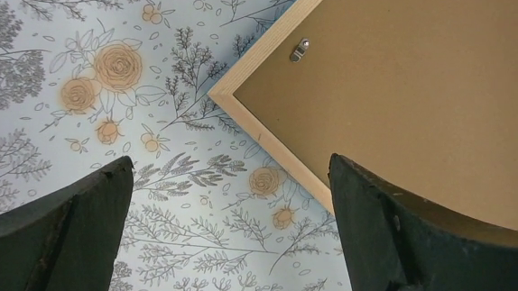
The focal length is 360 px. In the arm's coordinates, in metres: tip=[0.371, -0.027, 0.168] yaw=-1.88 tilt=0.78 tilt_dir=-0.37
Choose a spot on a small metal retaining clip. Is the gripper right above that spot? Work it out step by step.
Small metal retaining clip: at (300, 50)
Spot straight below the gripper: (219, 126)
Error right in the image ≈ 0.067 m
Error up in the image ≈ 0.064 m
Image right, in the arm's axes = (cos(yaw), sin(yaw)) = (cos(-1.88), sin(-1.88)) = (-0.304, -0.953)
Image up, in the arm's axes = (-sin(yaw), cos(yaw)) = (0.953, -0.304)
Move = error right × image right + error up × image up = 0.067 × (-0.304, -0.953) + 0.064 × (0.953, -0.304) = (0.041, -0.083) m
Goal = tip + move = (0.371, -0.027) + (0.041, -0.083) = (0.412, -0.110) m
Distance to move = √(0.041² + (-0.083)²) = 0.093 m
Lined up (within 0.02 m)? 0.093 ≥ 0.02, so no
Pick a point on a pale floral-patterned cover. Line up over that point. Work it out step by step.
Pale floral-patterned cover: at (94, 18)
Spot straight below the gripper: (219, 126)
Error right in the image ≈ -0.102 m
Error up in the image ≈ 0.090 m
Image right, in the arm's axes = (cos(yaw), sin(yaw)) = (cos(-1.88), sin(-1.88)) = (-0.304, -0.953)
Image up, in the arm's axes = (-sin(yaw), cos(yaw)) = (0.953, -0.304)
Move = error right × image right + error up × image up = -0.102 × (-0.304, -0.953) + 0.090 × (0.953, -0.304) = (0.117, 0.070) m
Goal = tip + move = (0.371, -0.027) + (0.117, 0.070) = (0.488, 0.043) m
Distance to move = √(0.117² + 0.070²) = 0.136 m
Lined up already (within 0.02 m)? 0.136 ≥ 0.02, so no
